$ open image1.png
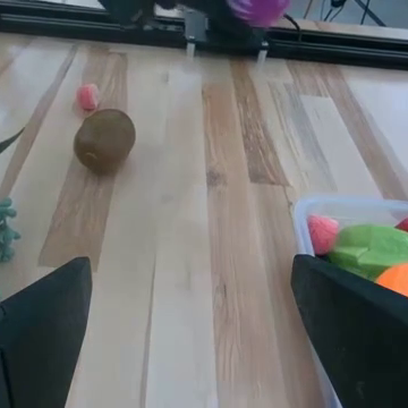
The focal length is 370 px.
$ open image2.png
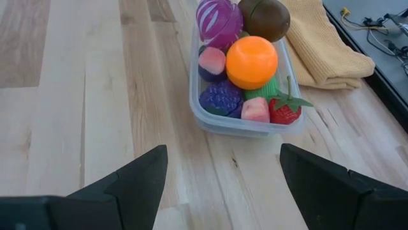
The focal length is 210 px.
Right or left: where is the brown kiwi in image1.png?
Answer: left
